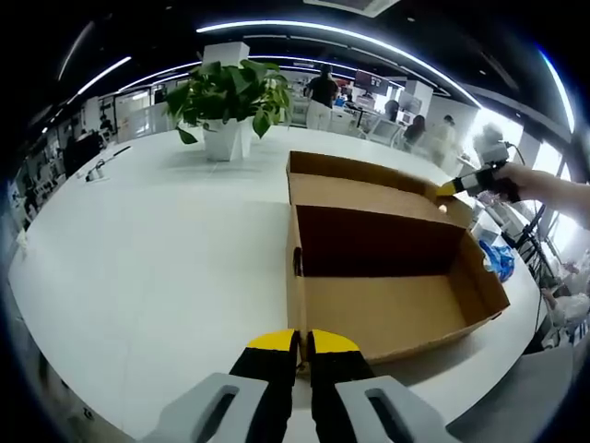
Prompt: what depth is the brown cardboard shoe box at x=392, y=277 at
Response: 248 millimeters

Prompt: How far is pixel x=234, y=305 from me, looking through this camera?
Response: 206 millimeters

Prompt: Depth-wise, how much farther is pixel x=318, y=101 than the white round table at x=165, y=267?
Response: 1916 millimeters

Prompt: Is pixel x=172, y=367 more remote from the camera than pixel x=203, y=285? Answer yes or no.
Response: no

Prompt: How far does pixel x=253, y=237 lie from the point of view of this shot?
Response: 289 millimeters

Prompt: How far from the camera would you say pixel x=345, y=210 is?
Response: 200 millimeters

